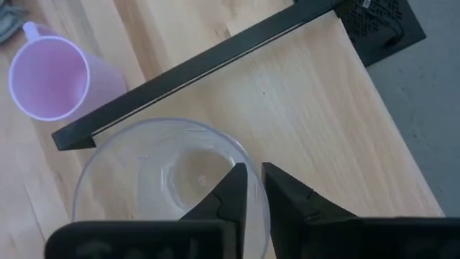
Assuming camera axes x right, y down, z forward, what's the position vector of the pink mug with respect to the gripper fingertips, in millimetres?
(-222, -80, 186)
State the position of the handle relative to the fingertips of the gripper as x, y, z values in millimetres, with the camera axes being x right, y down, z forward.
(-225, -129, 138)
